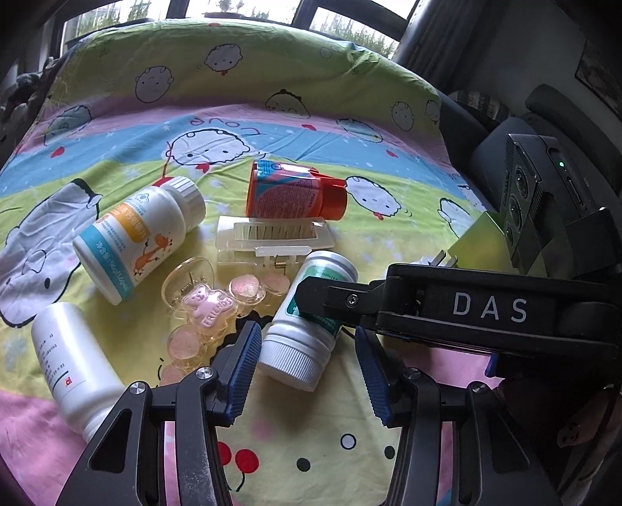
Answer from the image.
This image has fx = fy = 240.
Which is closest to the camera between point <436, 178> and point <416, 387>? Should be point <416, 387>.
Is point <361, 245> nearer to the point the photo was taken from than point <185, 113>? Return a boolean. true
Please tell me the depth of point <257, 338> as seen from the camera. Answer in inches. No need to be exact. Maybe 4 inches.
